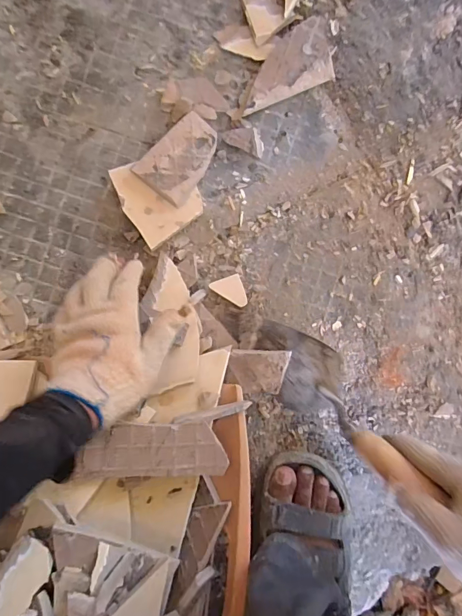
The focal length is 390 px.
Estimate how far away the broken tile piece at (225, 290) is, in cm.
48.1
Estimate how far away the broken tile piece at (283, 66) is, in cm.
48.7
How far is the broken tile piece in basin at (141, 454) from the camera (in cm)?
40.3
